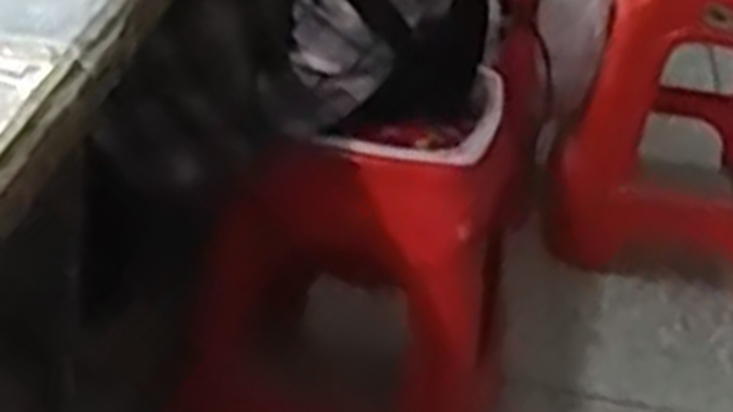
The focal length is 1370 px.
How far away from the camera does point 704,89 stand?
250.6cm

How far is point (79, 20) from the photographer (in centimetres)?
110.3

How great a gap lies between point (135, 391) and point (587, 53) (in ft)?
3.174

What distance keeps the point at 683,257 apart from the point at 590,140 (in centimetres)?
22.1

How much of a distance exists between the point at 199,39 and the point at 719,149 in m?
1.222

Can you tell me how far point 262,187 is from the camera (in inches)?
57.10

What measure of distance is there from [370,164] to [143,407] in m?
0.355

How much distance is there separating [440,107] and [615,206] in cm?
67.2

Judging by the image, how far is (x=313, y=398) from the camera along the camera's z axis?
164.9 centimetres

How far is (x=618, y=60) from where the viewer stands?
204.3 centimetres

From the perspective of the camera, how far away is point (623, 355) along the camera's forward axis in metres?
1.963

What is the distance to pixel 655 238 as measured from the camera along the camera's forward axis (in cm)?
210.6

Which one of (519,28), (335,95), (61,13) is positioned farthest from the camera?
(519,28)

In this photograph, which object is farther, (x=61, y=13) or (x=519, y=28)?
(x=519, y=28)

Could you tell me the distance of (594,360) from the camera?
1.960 metres

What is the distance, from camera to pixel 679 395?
190.0 centimetres

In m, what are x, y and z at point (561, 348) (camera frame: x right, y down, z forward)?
(0.272, 0.198, 1.983)

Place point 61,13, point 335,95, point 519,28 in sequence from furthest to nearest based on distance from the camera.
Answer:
1. point 519,28
2. point 335,95
3. point 61,13

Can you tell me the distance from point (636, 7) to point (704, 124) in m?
0.434

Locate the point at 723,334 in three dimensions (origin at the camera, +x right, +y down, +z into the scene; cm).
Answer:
(50.1, 17.8, 200.2)

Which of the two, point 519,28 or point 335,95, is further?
point 519,28

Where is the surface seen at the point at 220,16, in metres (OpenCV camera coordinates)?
(-0.149, -0.194, 1.396)
